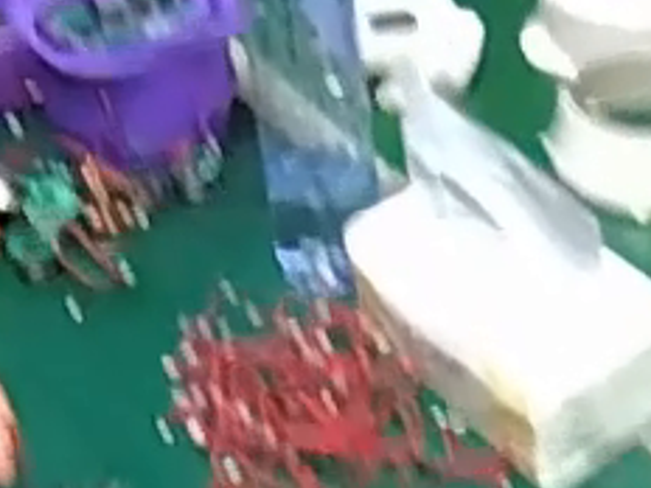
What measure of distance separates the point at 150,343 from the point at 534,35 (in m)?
0.434

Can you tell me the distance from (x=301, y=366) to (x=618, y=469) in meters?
0.173

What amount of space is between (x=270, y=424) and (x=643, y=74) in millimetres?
367

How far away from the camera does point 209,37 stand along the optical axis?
1009mm

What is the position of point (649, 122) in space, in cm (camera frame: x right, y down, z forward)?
(19.9, -7.5, 98.3)

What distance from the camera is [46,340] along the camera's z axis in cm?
86.1

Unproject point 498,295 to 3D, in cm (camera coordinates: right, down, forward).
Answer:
(8.2, 2.5, 75.7)

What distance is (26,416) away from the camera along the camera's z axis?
31.56 inches

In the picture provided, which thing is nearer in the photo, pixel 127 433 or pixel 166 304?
pixel 127 433

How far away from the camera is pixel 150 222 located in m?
0.968

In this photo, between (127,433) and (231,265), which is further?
(231,265)

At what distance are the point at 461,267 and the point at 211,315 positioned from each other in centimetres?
17.2

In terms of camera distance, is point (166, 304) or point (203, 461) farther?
point (166, 304)

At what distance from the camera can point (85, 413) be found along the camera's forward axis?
0.807m

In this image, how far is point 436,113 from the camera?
77.6 cm

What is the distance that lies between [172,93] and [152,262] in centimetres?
12.0

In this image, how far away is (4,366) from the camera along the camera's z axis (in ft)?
2.748

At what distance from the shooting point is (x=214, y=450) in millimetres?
789

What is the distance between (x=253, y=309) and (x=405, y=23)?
321 millimetres

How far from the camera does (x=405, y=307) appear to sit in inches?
31.73

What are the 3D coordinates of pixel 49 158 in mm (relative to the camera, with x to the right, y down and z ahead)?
(-176, -55, 991)
